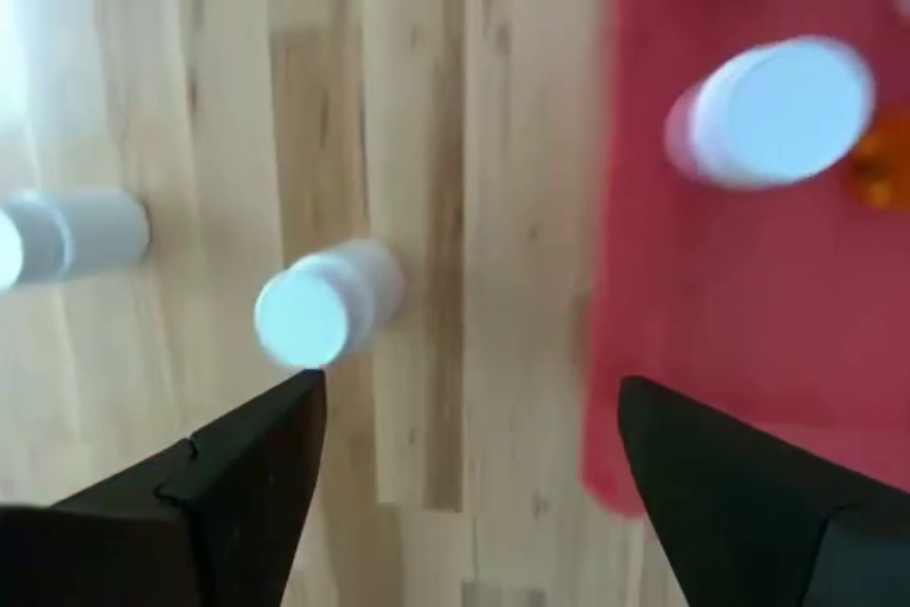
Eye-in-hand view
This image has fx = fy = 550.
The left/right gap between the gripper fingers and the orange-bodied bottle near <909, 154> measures 13.6 centimetres to the right.
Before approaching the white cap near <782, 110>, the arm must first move 8.3 centimetres to the right and 5.6 centimetres up.
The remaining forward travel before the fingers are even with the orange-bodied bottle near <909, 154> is 7.6 centimetres.
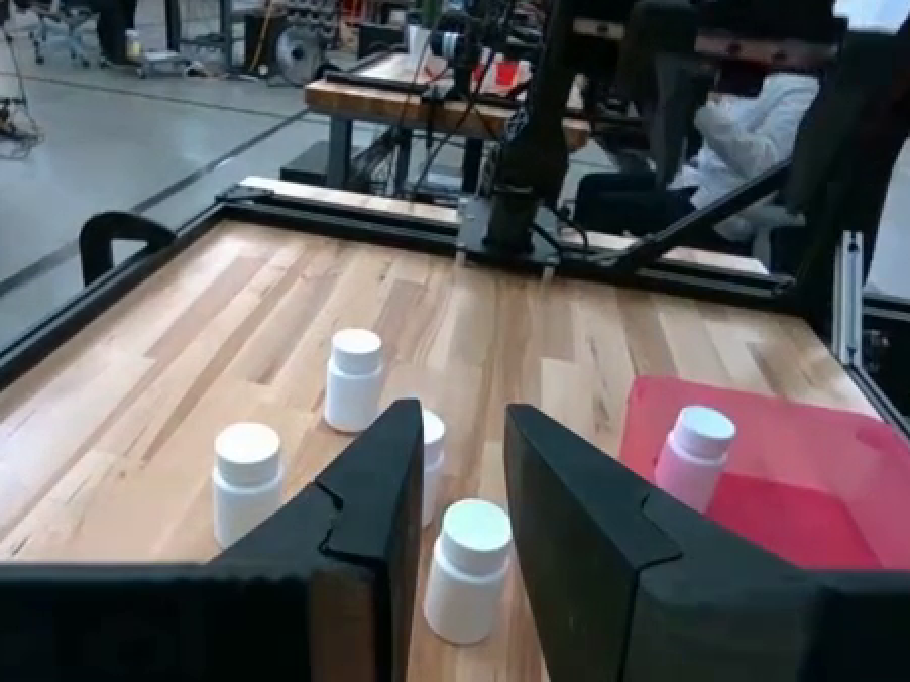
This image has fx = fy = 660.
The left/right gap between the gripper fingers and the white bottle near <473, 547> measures 1.9 centimetres to the right.
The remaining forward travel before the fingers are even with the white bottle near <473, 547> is 16.4 centimetres.
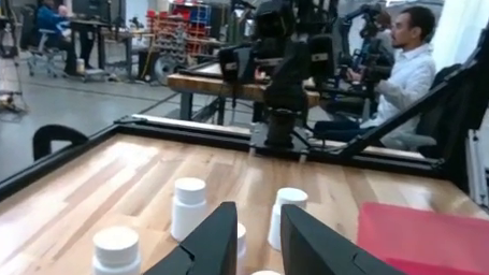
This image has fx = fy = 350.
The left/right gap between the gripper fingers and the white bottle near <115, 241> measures 10.7 centimetres to the left.
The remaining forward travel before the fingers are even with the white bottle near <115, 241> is 15.2 centimetres.
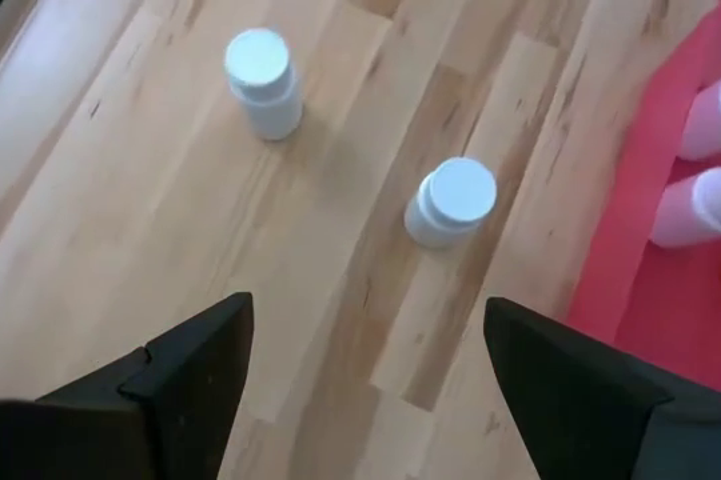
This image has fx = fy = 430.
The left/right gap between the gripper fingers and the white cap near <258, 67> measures 5.4 centimetres to the left.
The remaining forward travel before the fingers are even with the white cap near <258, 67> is 15.9 centimetres.
